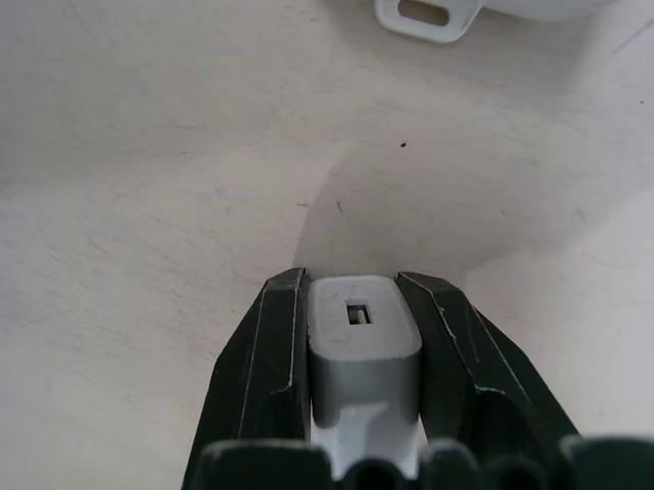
Can you tell me which is farther away, point (x=441, y=350) or point (x=105, y=206)? -> point (x=105, y=206)
Are the camera and point (x=134, y=215) more than 20cm apart? -> nope
In this picture, how far from the camera is the small white rounded charger at (x=363, y=352)? -> roughly 7.4cm
From the camera's point of view, is point (x=293, y=289) more than 3.9cm away? -> yep
what is distance of point (x=50, y=45) to the camera -> roughly 8.9cm
Tell me the distance between the camera and point (x=574, y=51). -> roughly 8.4cm
